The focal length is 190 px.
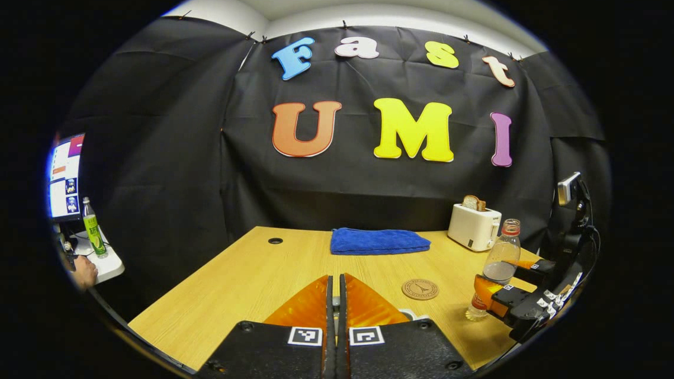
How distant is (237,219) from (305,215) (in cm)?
33.5

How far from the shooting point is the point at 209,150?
0.685 meters

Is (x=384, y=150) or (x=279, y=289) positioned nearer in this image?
(x=279, y=289)

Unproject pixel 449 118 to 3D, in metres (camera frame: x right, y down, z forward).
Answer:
(0.478, -0.351, 0.657)

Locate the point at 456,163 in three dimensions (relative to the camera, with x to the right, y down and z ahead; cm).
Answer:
(49.4, -12.7, 66.9)

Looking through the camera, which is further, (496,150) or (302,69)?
(302,69)

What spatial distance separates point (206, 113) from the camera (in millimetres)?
636

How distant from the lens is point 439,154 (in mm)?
679

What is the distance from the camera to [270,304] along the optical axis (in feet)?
0.917

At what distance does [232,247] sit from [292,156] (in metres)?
0.459

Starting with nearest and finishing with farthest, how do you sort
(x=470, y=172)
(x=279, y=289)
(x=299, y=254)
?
(x=279, y=289) → (x=299, y=254) → (x=470, y=172)

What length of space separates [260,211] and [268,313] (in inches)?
23.42

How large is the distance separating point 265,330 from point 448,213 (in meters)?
0.820

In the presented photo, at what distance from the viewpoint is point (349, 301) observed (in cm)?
10.1

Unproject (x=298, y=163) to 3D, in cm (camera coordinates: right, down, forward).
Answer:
(-15.6, -11.9, 74.7)

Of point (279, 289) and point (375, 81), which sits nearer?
point (279, 289)

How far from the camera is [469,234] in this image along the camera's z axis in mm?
530

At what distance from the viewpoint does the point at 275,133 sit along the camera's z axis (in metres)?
0.760

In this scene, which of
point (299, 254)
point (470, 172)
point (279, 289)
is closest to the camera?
point (279, 289)

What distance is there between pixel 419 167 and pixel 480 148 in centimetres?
32.4

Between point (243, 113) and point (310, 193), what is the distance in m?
0.538

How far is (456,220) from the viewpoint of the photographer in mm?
622

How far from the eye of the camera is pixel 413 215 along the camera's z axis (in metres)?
0.717
